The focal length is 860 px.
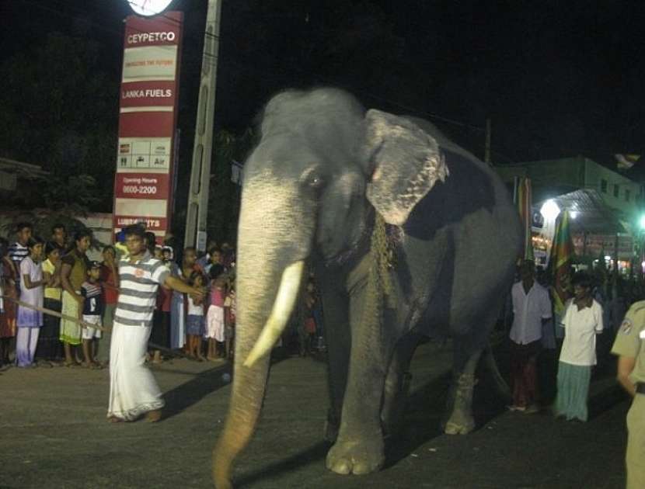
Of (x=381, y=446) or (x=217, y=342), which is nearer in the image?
(x=381, y=446)

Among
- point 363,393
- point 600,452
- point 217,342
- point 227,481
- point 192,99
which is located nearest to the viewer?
point 227,481

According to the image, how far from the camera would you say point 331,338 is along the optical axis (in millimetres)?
6516

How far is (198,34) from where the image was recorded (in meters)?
29.2

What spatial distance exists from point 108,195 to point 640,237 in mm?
19158

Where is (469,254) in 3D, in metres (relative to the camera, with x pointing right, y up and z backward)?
(1.26, -0.08, -7.33)

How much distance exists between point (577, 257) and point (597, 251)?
3.11 metres

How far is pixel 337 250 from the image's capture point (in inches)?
224

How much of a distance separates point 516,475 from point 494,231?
237 centimetres

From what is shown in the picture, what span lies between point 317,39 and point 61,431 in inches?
985

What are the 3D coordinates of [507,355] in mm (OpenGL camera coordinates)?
(3156, -1886, -14625)

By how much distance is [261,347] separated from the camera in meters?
5.06

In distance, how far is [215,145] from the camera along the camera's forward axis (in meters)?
22.7

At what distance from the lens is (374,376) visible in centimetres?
600

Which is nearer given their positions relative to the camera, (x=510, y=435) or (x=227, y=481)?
(x=227, y=481)

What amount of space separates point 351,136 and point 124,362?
3.02m

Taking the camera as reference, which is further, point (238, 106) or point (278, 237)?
point (238, 106)

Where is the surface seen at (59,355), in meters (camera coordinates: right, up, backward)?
(-3.54, -1.50, -11.55)

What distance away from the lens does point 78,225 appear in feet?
57.1

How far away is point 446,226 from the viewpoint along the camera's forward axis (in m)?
6.83

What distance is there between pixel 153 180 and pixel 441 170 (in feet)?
31.1

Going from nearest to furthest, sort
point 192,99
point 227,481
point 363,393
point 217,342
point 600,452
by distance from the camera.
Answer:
point 227,481
point 363,393
point 600,452
point 217,342
point 192,99

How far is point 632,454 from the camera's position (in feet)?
13.9
